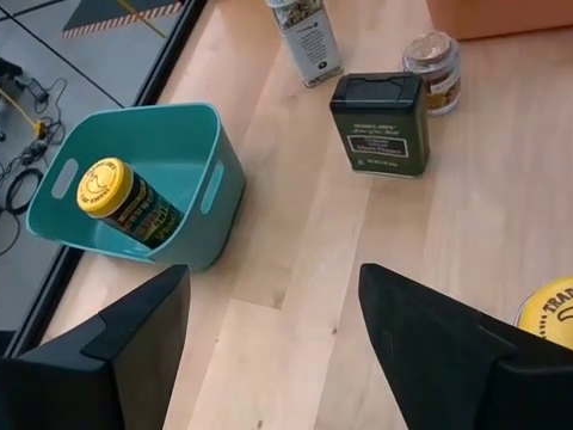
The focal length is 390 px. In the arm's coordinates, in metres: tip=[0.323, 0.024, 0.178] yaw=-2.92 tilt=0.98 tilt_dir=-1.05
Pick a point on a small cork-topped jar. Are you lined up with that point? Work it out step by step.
Small cork-topped jar: pixel (431, 54)
Going straight down, the gripper lands at: (366, 387)
Error right in the image ≈ 0.094 m
Error up in the image ≈ 0.208 m
Image right, in the arm's axes = (cos(yaw), sin(yaw)) = (cos(-2.92), sin(-2.92)) = (-0.976, -0.220)
Image up, in the arm's axes = (-sin(yaw), cos(yaw)) = (0.220, -0.976)
Move = error right × image right + error up × image up = 0.094 × (-0.976, -0.220) + 0.208 × (0.220, -0.976) = (-0.046, -0.224) m
Goal = tip + move = (0.323, 0.024) + (-0.046, -0.224) = (0.277, -0.200) m
Distance to move = √((-0.046)² + (-0.224)²) = 0.229 m
Lined up (within 0.02 m)? 0.229 ≥ 0.02, so no
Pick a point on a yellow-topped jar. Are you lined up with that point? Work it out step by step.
Yellow-topped jar: pixel (118, 198)
Going straight down, the gripper lands at: (366, 387)
Error right in the image ≈ -0.146 m
Error up in the image ≈ 0.130 m
Image right, in the arm's axes = (cos(yaw), sin(yaw)) = (cos(-2.92), sin(-2.92)) = (-0.976, -0.220)
Image up, in the arm's axes = (-sin(yaw), cos(yaw)) = (0.220, -0.976)
Move = error right × image right + error up × image up = -0.146 × (-0.976, -0.220) + 0.130 × (0.220, -0.976) = (0.171, -0.095) m
Goal = tip + move = (0.323, 0.024) + (0.171, -0.095) = (0.494, -0.071) m
Distance to move = √(0.171² + (-0.095)²) = 0.196 m
Lined up (within 0.02 m)? 0.196 ≥ 0.02, so no
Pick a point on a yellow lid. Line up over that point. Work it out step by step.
Yellow lid: pixel (108, 178)
Going straight down, the gripper lands at: (366, 387)
Error right in the image ≈ -0.152 m
Error up in the image ≈ 0.145 m
Image right, in the arm's axes = (cos(yaw), sin(yaw)) = (cos(-2.92), sin(-2.92)) = (-0.976, -0.220)
Image up, in the arm's axes = (-sin(yaw), cos(yaw)) = (0.220, -0.976)
Move = error right × image right + error up × image up = -0.152 × (-0.976, -0.220) + 0.145 × (0.220, -0.976) = (0.180, -0.108) m
Goal = tip + move = (0.323, 0.024) + (0.180, -0.108) = (0.503, -0.084) m
Distance to move = √(0.180² + (-0.108)²) = 0.210 m
Lined up before the move (within 0.02 m)? 0.210 ≥ 0.02, so no
